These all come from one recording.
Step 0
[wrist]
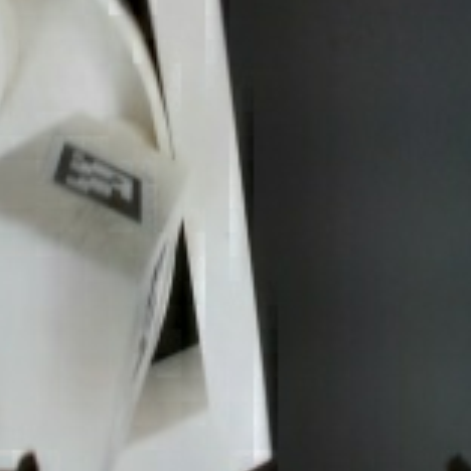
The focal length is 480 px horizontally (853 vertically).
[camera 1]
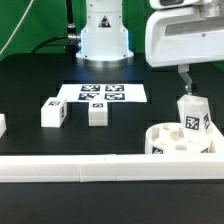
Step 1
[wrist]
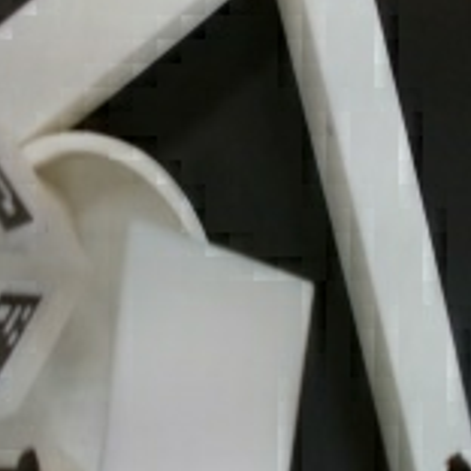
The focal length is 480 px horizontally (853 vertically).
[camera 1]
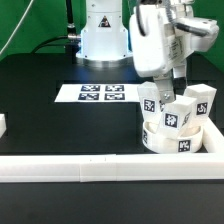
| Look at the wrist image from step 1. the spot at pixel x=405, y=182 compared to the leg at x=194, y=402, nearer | leg at x=194, y=402 |
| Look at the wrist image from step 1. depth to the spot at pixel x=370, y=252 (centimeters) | 15.5 |
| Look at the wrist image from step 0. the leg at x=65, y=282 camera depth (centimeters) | 8.7 |
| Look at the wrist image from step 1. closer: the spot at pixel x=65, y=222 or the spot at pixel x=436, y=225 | spot at pixel x=65, y=222 |
